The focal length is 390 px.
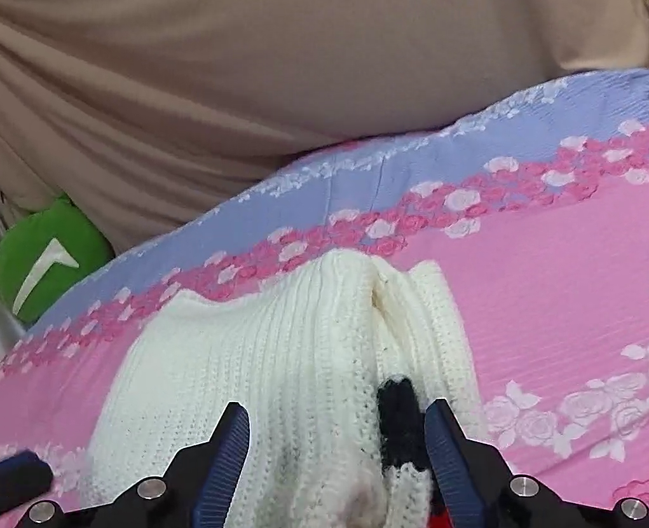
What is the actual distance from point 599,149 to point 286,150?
0.465 metres

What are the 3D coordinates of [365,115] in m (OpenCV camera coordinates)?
(0.060, -0.224, 0.561)

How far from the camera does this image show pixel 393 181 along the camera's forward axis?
1.463ft

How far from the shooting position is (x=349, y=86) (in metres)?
0.536

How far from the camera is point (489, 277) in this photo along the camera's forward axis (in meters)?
0.267

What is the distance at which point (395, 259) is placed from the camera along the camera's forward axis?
0.334 m

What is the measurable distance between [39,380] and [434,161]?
0.663m

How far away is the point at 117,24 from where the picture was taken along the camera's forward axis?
506 millimetres

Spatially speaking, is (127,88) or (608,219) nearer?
(608,219)

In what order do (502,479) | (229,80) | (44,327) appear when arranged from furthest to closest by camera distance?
(44,327)
(229,80)
(502,479)

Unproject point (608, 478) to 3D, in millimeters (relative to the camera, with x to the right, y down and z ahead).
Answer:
(124, 88, 118)

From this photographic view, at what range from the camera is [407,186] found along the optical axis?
423mm

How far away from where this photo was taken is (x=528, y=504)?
0.060 metres

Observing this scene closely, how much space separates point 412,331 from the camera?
7.43 inches

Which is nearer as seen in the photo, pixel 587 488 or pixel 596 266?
pixel 587 488

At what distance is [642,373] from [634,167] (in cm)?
23.6

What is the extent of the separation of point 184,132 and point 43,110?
37.7 centimetres

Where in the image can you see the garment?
(284, 396)
